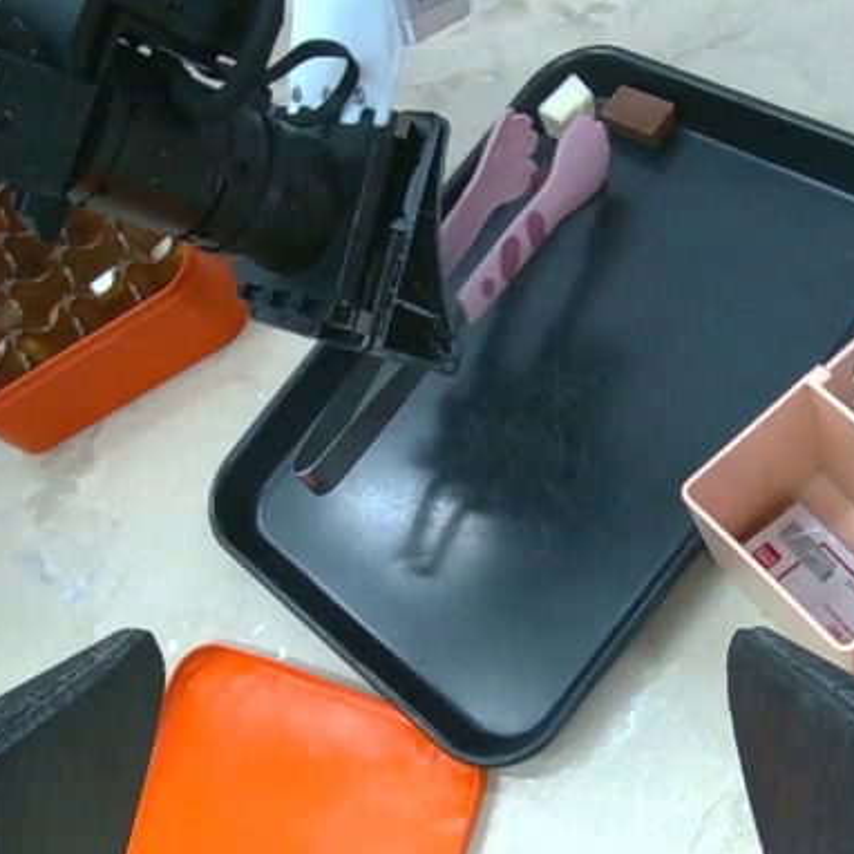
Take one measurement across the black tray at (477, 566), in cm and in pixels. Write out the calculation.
Physical size ≈ 34.0 cm
Opposite edges: (345, 655), (771, 106)
Apparent size = √((771 - 345)² + (655 - 106)²) = 695 px
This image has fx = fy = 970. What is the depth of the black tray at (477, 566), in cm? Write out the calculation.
Distance = focal length · physical size / apparent size = 970 · 34.0 / 695 = 47.5 cm
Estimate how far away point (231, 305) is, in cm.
57.8
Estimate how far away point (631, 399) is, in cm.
47.8
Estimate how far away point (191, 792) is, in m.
0.500
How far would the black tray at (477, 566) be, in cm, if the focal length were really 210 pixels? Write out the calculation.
Distance = focal length · physical size / apparent size = 210 · 34.0 / 695 = 10.3 cm
